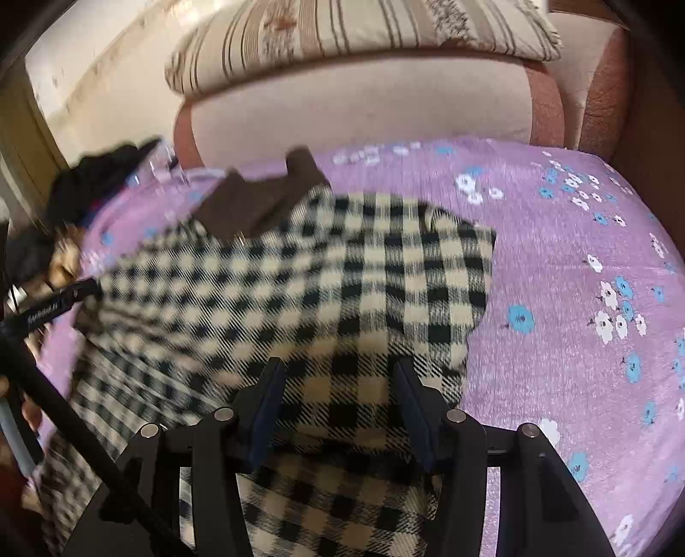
Operator: What's the depth to pixel [419, 299], in centimetres?
Robot: Approx. 16.7 centimeters
Operator: Checking: how far is pixel [350, 220] from my camera right now, in centimetres?
Robot: Approx. 23.2 centimeters
Operator: depth of pixel [315, 135]
Answer in centimetres.
Robot: Approx. 39.5 centimeters
Operator: What's the z-distance of pixel [381, 168] from the camera, in centimetres?
Robot: Approx. 31.0 centimeters
Operator: Give me the depth of pixel [502, 435]. Answer in centimetres.
Robot: Approx. 6.7 centimeters
Operator: From the camera, how far is pixel [226, 135], in centimetres?
Robot: Approx. 40.8 centimeters
Operator: What distance is pixel [250, 135] from the camera at, in centimetres?
Robot: Approx. 40.5 centimeters
Operator: Roughly how far is pixel [350, 220] from pixel [226, 135] in the actual scene, in centimetres?
Robot: Approx. 37.2 centimeters
